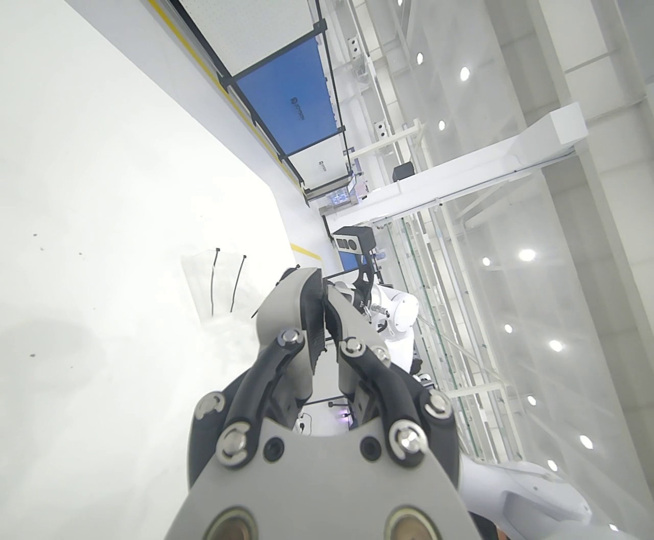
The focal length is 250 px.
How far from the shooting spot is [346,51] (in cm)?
431.0

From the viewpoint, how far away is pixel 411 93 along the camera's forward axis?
14.959ft

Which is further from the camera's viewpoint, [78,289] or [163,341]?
[163,341]

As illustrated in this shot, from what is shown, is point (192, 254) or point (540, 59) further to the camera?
point (540, 59)

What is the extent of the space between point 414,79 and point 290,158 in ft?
11.028

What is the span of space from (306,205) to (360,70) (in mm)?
3132

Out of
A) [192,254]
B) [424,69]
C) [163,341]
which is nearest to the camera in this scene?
[163,341]

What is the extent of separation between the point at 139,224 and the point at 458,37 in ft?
16.910

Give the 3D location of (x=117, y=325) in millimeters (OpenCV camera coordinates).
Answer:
(-196, 38, 216)

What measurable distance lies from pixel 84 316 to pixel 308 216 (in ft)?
11.920

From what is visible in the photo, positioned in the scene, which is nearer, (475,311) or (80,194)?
(80,194)

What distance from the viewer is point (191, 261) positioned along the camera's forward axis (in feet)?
1.093

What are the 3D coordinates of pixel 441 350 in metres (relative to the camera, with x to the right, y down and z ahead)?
(2.689, 1.482, 5.247)

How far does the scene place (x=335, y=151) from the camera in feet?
10.014

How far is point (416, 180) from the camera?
336.5cm

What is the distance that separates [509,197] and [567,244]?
1.083 m

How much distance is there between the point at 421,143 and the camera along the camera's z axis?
466.4cm

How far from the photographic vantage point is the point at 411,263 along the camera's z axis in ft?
17.936

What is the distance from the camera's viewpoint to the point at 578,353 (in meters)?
2.856

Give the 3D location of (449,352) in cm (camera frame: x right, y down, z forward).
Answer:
(286.7, 151.2, 523.2)

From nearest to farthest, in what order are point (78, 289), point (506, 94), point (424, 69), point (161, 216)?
point (78, 289)
point (161, 216)
point (506, 94)
point (424, 69)

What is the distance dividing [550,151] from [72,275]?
364.4 centimetres

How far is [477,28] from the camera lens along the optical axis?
9.604ft
